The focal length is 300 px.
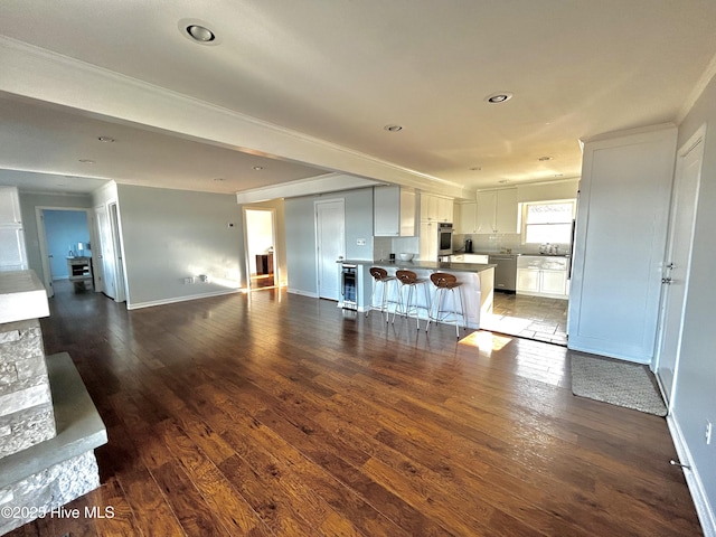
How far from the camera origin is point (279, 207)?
844 cm

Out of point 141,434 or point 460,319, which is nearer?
point 141,434

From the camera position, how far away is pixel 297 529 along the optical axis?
1485 millimetres

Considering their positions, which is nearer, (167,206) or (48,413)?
(48,413)

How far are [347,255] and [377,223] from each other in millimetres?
1018

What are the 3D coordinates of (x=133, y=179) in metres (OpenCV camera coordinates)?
(-4.25, -1.68, 5.64)

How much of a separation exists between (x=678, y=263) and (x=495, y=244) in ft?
17.1

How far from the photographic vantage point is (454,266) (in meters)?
4.79

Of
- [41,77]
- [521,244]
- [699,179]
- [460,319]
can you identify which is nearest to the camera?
[41,77]

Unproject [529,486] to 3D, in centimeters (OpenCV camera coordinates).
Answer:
(100, 126, 173)

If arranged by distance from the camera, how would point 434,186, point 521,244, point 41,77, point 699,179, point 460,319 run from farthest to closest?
point 521,244 → point 434,186 → point 460,319 → point 699,179 → point 41,77

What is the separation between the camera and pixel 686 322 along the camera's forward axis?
7.06 ft

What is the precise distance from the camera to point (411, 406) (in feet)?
8.26

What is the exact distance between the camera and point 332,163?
12.3 ft

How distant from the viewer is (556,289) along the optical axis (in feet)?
20.9

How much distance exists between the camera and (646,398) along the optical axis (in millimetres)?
2609

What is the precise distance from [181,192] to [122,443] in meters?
5.81

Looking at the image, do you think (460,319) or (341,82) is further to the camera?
(460,319)

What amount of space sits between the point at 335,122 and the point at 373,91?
721 mm

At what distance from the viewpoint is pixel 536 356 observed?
3486 millimetres

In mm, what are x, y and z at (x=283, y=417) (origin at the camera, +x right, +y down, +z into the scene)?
(-596, 1196, 2383)

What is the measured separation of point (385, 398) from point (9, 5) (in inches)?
131

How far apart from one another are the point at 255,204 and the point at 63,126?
5141 millimetres
